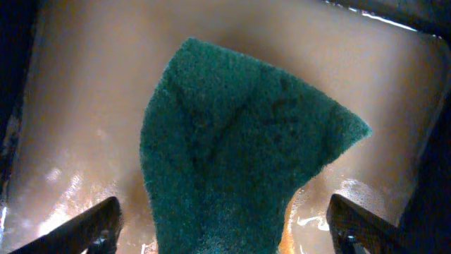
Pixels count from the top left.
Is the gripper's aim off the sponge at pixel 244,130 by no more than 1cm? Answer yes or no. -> No
